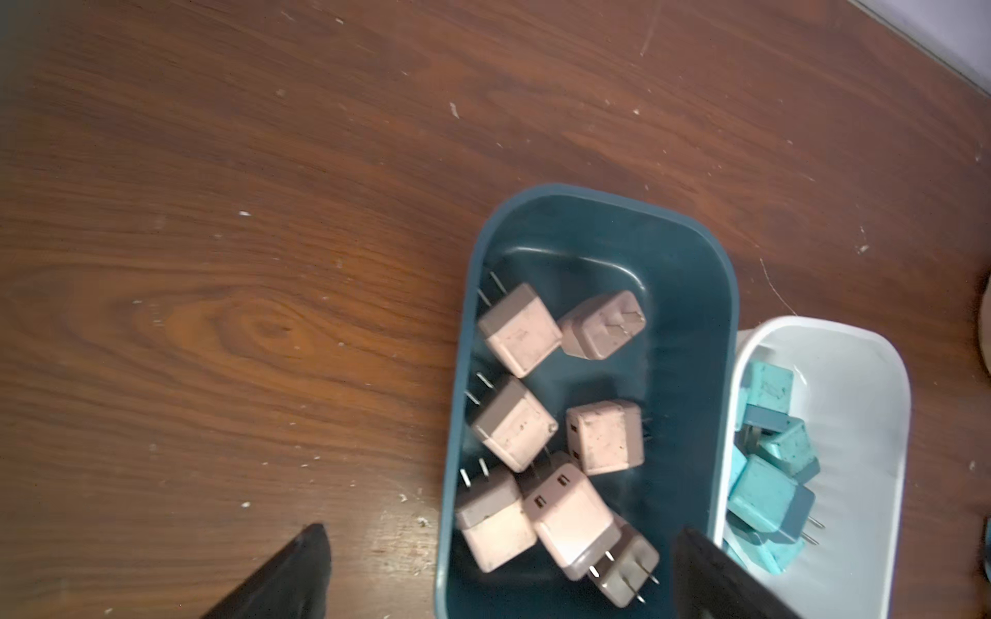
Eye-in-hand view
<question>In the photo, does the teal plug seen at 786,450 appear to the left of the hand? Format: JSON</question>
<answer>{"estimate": false}</answer>
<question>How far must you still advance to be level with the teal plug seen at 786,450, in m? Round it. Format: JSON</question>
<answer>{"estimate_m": 0.13}</answer>
